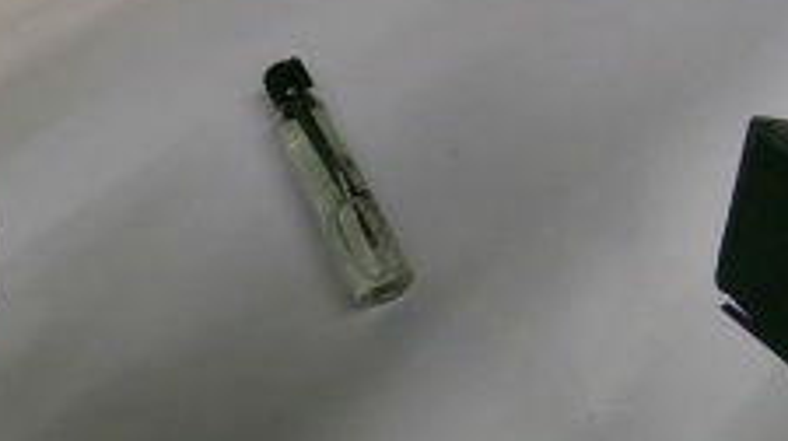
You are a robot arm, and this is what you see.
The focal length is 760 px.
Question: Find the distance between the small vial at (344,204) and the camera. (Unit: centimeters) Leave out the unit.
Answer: 13.6

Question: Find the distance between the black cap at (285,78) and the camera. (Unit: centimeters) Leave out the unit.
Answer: 15.0

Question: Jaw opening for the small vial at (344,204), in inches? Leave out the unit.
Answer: 0.4

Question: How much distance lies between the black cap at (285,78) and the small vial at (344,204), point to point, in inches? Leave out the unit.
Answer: 1.2

